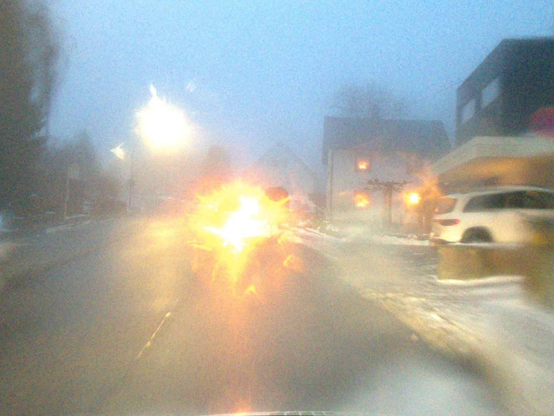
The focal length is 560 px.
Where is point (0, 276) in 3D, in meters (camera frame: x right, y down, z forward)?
(-5.69, 1.35, 11.60)

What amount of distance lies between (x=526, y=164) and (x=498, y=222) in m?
4.07

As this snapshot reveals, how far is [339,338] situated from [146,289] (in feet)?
15.9

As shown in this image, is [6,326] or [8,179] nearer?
[6,326]

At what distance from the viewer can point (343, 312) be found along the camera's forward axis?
8.16m

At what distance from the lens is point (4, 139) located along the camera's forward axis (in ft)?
91.4

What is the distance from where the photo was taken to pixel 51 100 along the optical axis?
786 inches

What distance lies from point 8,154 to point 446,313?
26.0 meters

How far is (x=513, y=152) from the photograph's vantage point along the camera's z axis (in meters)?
13.6

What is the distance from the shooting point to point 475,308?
8.25 m

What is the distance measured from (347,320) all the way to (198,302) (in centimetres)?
254

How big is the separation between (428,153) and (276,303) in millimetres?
35142

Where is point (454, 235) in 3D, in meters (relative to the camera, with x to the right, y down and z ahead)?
(4.08, 0.60, 12.82)

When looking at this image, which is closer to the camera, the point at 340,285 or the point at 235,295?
the point at 235,295

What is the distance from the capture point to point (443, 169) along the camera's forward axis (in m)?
18.3

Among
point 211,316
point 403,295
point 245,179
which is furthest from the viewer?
point 245,179

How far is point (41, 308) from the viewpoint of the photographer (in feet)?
27.6

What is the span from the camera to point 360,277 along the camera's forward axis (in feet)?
39.3

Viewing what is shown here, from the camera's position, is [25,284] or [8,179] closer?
[25,284]

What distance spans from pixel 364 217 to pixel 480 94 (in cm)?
2428

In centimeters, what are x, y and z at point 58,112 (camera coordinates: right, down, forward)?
(-781, -323, 2005)

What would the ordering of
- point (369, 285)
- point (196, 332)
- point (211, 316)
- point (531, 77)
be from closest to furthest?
point (196, 332)
point (211, 316)
point (369, 285)
point (531, 77)

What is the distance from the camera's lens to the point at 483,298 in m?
9.44
